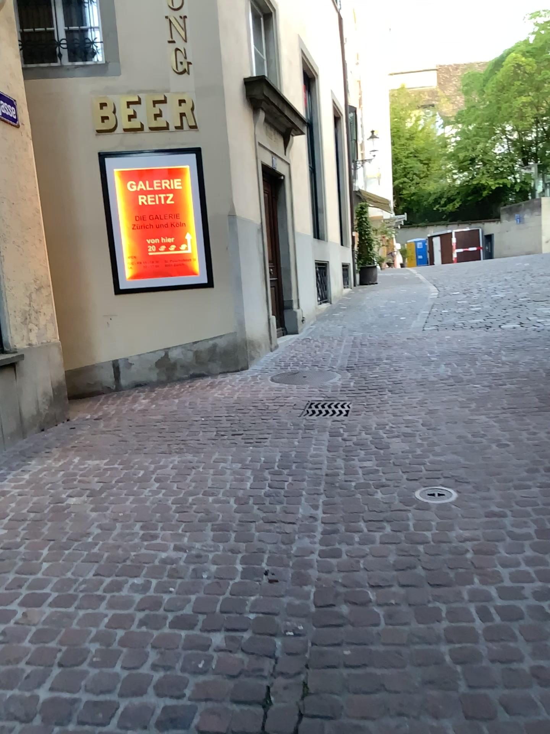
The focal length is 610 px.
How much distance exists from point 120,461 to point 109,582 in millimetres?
1499

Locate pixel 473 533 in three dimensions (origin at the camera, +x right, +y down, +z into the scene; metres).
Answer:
(0.85, 0.74, 2.61)

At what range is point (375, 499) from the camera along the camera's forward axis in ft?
10.1

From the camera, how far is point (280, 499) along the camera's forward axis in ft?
10.4

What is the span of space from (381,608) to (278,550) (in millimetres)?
594

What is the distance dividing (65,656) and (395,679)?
1033 millimetres

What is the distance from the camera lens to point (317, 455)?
12.6 feet

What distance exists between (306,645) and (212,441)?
2334mm

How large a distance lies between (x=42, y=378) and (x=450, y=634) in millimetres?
3770

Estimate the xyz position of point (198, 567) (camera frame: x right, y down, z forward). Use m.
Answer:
(-0.31, 0.85, 2.47)

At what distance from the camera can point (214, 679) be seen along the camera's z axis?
184 centimetres

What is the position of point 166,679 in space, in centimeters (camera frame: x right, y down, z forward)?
(-32, 97, 184)

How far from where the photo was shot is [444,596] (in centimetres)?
217

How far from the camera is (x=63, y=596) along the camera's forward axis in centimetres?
228

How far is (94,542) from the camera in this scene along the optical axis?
2.71 metres

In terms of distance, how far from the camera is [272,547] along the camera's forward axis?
2.64 meters

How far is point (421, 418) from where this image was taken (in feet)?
14.2

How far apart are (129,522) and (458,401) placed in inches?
107
